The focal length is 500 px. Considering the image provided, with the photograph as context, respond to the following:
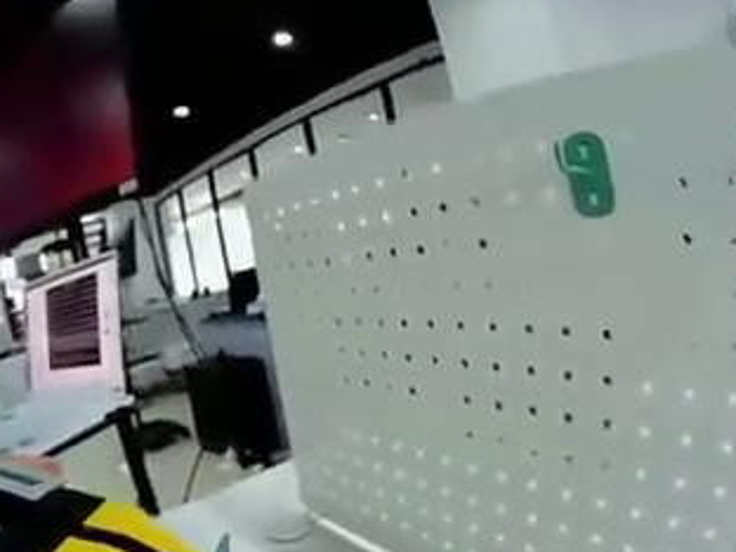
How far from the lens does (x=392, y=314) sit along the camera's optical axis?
1.226ft

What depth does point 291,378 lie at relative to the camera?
1.615 feet

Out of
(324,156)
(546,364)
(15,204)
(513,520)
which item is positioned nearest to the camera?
(546,364)

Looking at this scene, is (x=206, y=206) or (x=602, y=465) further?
(x=206, y=206)

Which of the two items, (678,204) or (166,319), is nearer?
(678,204)

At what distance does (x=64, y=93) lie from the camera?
0.609 metres

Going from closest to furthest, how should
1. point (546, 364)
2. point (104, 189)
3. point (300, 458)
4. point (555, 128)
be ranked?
point (555, 128)
point (546, 364)
point (300, 458)
point (104, 189)

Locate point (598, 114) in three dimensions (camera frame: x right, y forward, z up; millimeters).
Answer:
(123, 236, 90)

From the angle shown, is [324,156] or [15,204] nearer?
[324,156]

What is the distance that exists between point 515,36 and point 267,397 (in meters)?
2.445

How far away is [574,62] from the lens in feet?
7.765

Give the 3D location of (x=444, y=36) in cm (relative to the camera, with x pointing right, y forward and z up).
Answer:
(50.2, 275.5, 146.1)

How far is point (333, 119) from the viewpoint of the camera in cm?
448.0

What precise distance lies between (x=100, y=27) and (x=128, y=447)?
73.8cm

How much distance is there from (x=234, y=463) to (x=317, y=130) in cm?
322.5

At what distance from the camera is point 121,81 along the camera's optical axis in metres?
0.581

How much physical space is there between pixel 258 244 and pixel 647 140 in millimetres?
375

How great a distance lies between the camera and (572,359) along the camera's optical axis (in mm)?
271

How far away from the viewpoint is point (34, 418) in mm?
679

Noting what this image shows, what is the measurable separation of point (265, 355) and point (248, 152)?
331.0cm

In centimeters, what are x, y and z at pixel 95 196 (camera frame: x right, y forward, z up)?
(-36.4, 61.0, 12.5)

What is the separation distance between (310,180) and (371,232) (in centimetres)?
8.0

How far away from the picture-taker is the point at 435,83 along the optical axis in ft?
12.009
